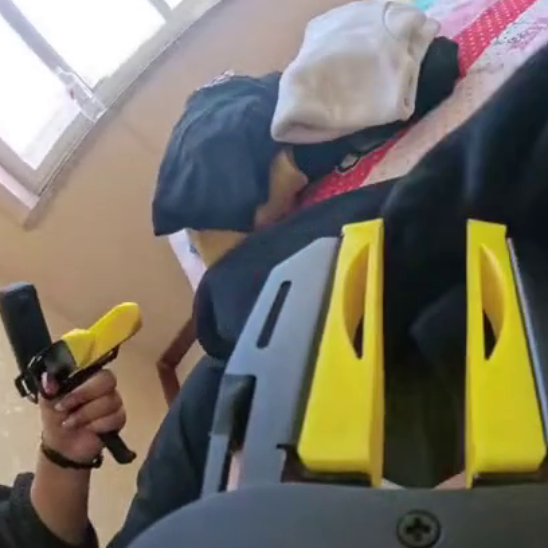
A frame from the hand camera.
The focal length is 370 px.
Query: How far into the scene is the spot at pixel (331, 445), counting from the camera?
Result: 2.6 in
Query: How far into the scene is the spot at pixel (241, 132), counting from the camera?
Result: 23.9 in
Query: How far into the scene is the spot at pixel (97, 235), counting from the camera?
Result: 67.6 in
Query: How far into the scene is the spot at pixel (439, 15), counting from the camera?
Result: 29.0 in
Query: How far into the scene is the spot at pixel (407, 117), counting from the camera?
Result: 20.0 in
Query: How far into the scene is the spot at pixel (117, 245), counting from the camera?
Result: 69.5 in
